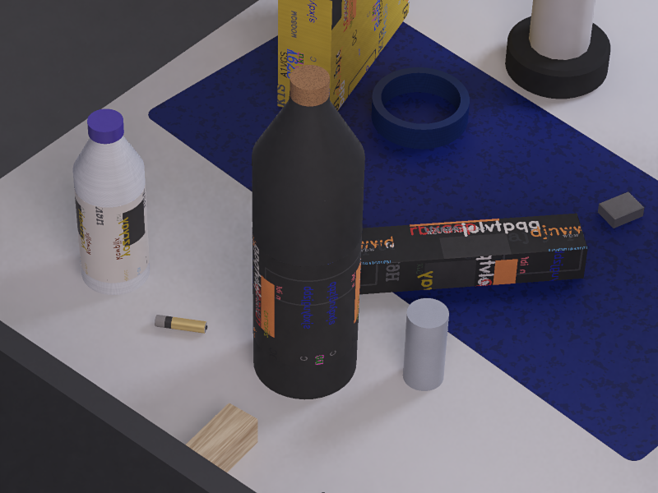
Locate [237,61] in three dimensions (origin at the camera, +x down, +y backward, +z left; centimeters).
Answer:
(-18.3, -211.8, 9.1)

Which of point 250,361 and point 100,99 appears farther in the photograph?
point 100,99

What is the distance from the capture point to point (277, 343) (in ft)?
5.761

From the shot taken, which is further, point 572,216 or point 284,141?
point 572,216

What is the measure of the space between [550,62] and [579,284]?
273mm

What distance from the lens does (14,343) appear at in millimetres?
1477

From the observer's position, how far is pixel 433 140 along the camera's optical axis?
2.021 meters

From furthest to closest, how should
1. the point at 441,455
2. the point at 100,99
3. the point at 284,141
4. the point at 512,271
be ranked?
the point at 100,99, the point at 512,271, the point at 441,455, the point at 284,141

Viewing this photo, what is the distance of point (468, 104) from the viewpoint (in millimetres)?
2039

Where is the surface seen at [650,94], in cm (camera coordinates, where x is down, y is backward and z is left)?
(-14.8, -209.3, -31.3)

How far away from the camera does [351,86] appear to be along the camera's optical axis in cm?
208.1

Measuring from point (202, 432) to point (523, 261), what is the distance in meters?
0.341

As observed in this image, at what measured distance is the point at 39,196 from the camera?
6.461ft

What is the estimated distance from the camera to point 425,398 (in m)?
1.798

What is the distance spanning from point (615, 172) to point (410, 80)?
0.727ft

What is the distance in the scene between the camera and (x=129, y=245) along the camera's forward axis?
184.4 centimetres

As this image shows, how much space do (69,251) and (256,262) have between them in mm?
262
